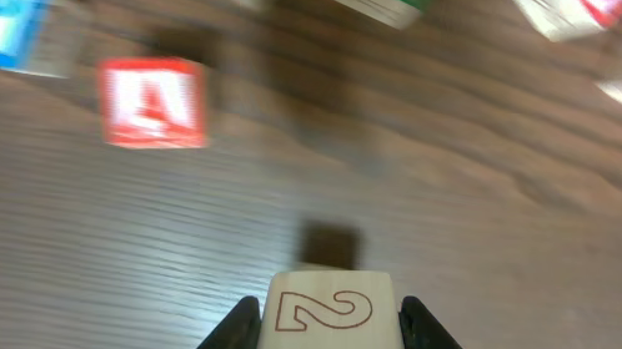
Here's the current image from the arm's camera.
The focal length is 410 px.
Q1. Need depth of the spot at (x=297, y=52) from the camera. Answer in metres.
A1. 0.168 m.

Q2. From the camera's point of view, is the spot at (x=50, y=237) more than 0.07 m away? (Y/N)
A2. Y.

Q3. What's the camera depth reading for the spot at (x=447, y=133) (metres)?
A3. 0.179 m.

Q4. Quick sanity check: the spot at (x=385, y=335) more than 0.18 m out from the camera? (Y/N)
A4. N.

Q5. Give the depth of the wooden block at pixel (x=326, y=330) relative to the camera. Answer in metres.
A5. 0.081 m.

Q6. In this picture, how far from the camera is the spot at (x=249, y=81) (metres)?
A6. 0.169 m.

